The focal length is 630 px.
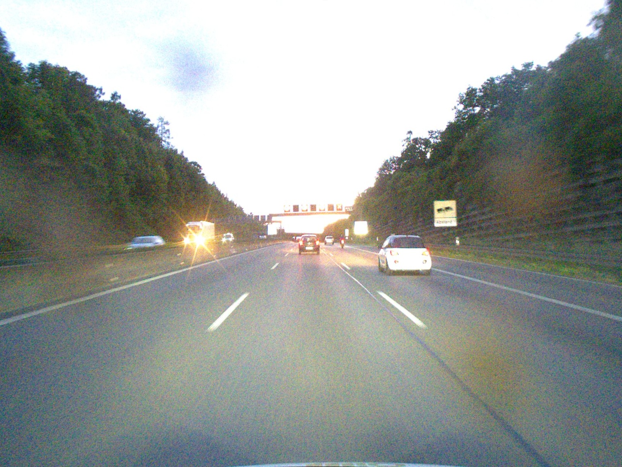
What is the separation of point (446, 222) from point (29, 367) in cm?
5089

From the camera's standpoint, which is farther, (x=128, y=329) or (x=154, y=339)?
(x=128, y=329)

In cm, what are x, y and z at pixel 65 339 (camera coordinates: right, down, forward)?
(-355, 146, 915)

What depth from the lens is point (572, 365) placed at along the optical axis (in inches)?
286

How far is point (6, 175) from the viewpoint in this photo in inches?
2894

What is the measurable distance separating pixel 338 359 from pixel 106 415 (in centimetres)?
307

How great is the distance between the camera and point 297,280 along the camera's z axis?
20248mm

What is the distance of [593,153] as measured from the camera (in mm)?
33303

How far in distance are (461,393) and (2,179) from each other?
266 feet

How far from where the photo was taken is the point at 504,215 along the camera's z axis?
46.2 metres

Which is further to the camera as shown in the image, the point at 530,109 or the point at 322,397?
the point at 530,109

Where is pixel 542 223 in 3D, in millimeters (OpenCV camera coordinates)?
(14526, -580, 39031)

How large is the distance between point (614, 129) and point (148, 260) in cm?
2323

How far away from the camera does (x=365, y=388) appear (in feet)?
20.2

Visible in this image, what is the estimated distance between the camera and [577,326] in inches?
402

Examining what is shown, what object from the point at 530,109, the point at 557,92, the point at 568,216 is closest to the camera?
the point at 568,216

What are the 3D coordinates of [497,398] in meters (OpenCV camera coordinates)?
(1.75, 1.48, 5.89)

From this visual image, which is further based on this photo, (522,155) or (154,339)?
(522,155)

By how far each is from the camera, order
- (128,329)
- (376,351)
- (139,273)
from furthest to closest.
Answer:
(139,273)
(128,329)
(376,351)

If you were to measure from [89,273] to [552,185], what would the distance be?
29.5m

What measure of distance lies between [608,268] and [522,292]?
7503mm

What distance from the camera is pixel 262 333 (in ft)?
31.7

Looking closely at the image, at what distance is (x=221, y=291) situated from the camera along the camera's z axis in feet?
55.0
